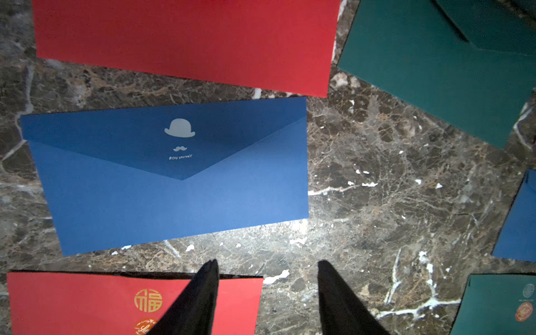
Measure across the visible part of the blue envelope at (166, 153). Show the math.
Physical span: about 11.0 cm
Edge pixels: (163, 106), (172, 238)
Apparent span = sqrt((172 - 163)^2 + (238 - 106)^2) = 132 px
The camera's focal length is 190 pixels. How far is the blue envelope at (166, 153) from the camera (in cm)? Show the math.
Distance = focal length * physical span / apparent span = 190 * 11.0 / 132 = 15.8 cm
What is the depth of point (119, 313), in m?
0.179
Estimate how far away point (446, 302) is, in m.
0.247
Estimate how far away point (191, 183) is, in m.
0.167
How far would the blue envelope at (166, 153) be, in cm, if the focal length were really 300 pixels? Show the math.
Distance = focal length * physical span / apparent span = 300 * 11.0 / 132 = 25.0 cm
